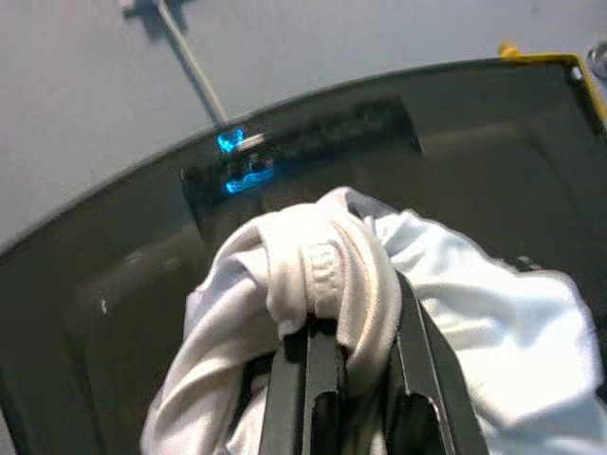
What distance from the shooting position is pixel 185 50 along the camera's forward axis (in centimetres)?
44.0

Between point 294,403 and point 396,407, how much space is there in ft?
0.061

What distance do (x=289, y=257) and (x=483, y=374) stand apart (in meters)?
0.057

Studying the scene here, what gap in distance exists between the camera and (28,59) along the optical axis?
1.410 ft

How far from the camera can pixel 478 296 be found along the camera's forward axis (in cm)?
10.6

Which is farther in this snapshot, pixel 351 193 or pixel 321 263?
pixel 351 193

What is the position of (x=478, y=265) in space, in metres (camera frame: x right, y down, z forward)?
(0.051, 0.012, 0.115)

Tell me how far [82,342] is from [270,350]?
0.230 meters

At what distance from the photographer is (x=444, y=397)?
0.066 m

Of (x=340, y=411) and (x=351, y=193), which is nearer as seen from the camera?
(x=340, y=411)

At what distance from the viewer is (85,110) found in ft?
1.407

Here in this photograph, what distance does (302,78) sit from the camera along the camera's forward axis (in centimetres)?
45.2

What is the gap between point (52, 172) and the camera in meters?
0.425

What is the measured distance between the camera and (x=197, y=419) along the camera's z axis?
9.9 cm

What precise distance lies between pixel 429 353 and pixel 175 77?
447mm

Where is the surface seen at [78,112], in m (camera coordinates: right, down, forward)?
(-0.254, -0.127, 0.428)

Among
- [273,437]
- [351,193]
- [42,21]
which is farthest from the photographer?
[42,21]

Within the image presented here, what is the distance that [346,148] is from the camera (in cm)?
28.4

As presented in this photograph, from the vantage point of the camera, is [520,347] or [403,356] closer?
[403,356]

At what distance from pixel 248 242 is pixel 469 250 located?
0.071m

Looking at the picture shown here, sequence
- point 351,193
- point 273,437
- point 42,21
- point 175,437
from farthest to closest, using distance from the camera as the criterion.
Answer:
point 42,21 > point 351,193 > point 175,437 > point 273,437

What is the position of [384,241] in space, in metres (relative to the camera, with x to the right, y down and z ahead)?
(0.023, 0.004, 0.116)
